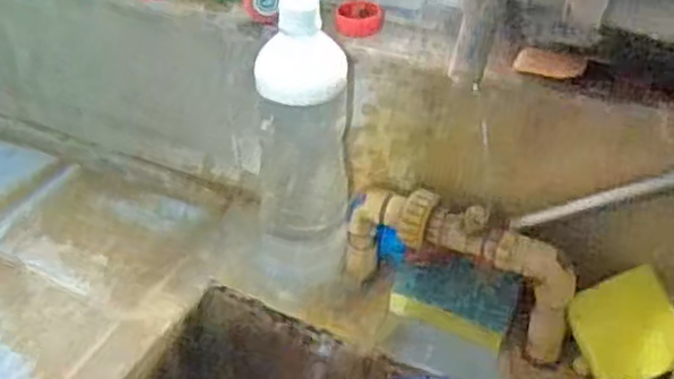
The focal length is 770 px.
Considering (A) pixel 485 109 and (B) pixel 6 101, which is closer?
(A) pixel 485 109

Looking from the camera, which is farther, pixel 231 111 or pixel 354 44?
pixel 231 111

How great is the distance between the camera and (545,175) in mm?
626

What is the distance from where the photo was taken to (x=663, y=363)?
0.61 meters

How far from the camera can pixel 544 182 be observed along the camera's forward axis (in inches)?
24.78

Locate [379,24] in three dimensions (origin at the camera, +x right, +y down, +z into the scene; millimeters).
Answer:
(37, -146, 672)

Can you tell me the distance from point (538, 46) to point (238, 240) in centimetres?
35.4

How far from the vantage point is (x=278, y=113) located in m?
0.61

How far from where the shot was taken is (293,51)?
59.4 cm

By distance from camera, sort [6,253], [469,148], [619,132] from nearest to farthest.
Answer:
1. [619,132]
2. [469,148]
3. [6,253]

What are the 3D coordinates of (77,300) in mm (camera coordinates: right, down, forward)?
(-245, 104, 722)

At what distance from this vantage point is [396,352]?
0.67 meters

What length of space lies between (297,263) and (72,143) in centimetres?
34.2

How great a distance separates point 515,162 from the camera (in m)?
0.63

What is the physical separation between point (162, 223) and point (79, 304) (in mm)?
120

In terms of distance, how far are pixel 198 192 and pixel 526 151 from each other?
0.36 metres

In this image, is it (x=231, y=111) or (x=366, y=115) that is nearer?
(x=366, y=115)

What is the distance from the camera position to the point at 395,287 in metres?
0.70

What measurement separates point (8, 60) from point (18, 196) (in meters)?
0.19

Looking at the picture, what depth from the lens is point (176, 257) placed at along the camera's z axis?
75.8cm

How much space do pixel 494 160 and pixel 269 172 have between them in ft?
0.63

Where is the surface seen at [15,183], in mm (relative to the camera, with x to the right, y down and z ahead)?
(-357, -6, 839)

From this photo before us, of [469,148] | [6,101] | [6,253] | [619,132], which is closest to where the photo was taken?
[619,132]
